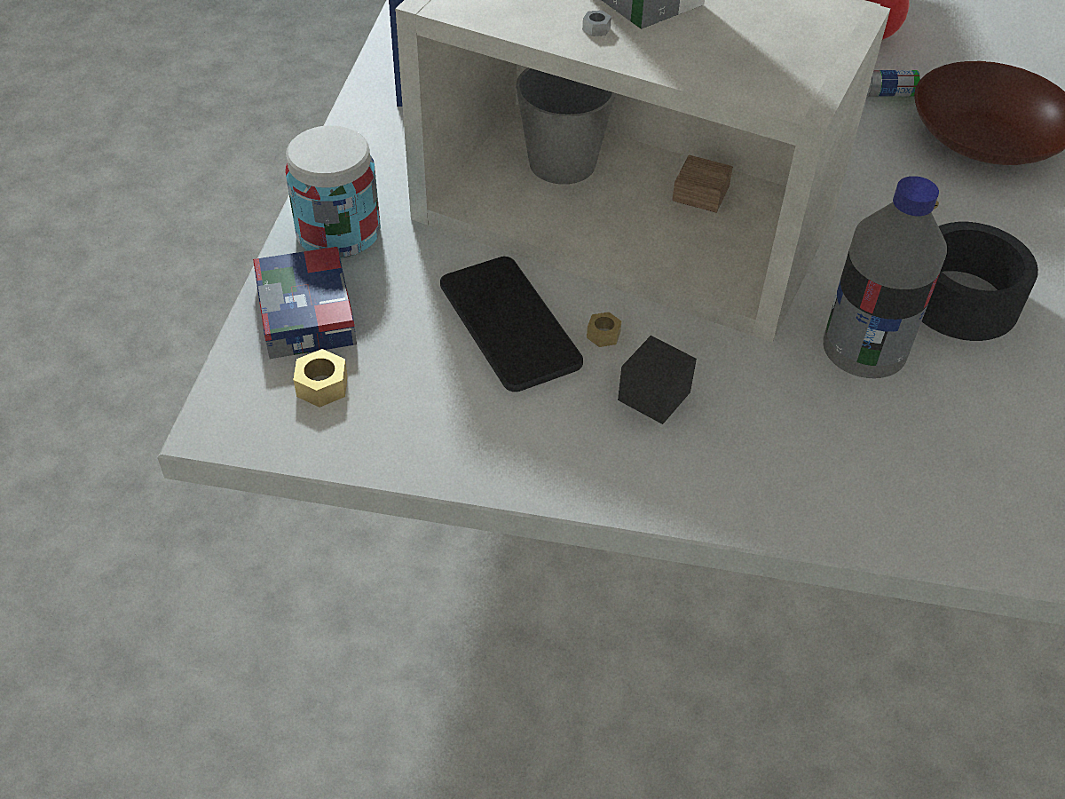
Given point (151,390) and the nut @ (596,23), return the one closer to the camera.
the nut @ (596,23)
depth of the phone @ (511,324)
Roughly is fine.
approx. 99cm
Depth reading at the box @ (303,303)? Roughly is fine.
approx. 97cm
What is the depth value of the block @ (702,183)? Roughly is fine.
approx. 106cm
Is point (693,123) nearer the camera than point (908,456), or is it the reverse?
point (908,456)
